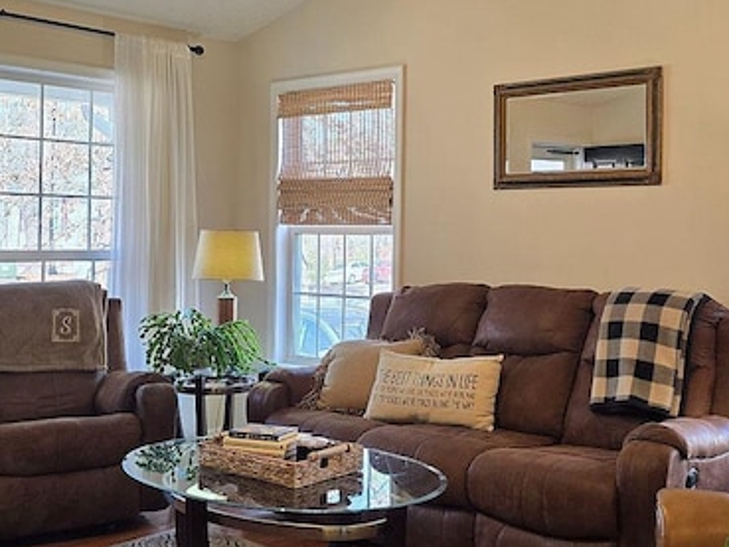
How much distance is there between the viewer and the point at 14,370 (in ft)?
14.7

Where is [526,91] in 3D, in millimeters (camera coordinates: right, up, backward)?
(786, 882, -4433)

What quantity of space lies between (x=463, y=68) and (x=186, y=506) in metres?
2.72

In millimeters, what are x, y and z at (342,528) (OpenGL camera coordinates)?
(-57, -706, -2650)

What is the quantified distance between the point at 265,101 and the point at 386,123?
106 cm

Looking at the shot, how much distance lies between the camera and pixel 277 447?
299 centimetres

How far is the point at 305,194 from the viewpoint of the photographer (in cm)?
559

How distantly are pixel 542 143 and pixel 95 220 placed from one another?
2584 millimetres

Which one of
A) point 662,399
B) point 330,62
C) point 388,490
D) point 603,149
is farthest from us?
point 330,62

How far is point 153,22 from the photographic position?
551 cm

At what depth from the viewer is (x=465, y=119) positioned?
15.5ft

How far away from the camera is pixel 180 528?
10.8 feet

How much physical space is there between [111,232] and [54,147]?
0.56 m

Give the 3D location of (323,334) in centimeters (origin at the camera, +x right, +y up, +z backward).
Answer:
(-24, -36, -559)

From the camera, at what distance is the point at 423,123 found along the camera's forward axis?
16.1 ft

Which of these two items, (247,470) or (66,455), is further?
(66,455)

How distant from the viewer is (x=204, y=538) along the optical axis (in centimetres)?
286

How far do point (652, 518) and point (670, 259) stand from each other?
1.33 m

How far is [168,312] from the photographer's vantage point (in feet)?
17.9

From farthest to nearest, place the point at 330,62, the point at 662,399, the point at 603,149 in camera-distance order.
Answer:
the point at 330,62 > the point at 603,149 > the point at 662,399

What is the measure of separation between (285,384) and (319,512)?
1.83 metres

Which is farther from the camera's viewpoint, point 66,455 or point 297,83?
point 297,83
